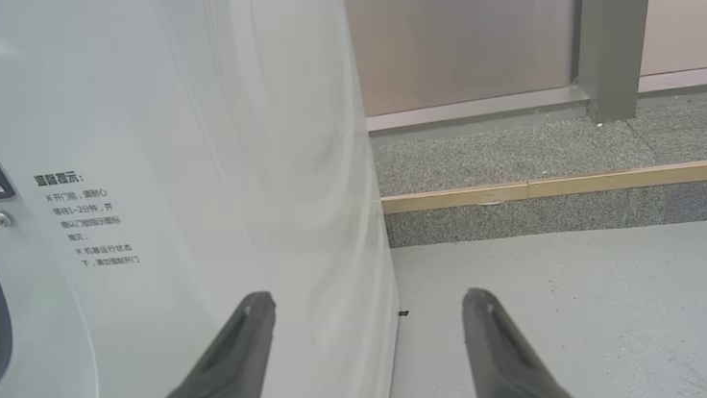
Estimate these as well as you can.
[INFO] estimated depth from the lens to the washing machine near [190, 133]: 22.5 centimeters
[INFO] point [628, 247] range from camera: 82.0 centimeters
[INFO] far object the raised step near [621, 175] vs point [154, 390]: the raised step near [621, 175]
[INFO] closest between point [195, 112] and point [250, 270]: point [195, 112]
